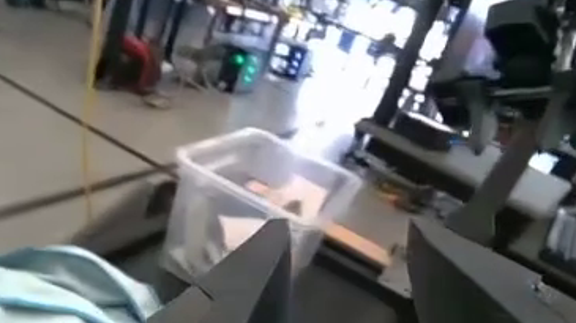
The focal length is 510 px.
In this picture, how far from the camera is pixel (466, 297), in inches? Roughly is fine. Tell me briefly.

In camera coordinates, pixel (466, 297) has a depth of 3 in.

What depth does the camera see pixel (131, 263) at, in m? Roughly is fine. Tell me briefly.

The range from the camera to pixel (131, 263) is 0.61 m.

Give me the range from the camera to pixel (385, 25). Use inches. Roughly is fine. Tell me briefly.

The distance from the camera to pixel (385, 25) is 223 in.

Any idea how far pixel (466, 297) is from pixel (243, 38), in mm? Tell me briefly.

The real-world distance between pixel (466, 297) and pixel (243, 38) is approximately 5535 mm.

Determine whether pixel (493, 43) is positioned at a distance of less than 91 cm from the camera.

yes

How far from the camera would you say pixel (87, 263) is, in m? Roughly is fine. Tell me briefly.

The range from the camera to pixel (87, 263) is 0.48 m.

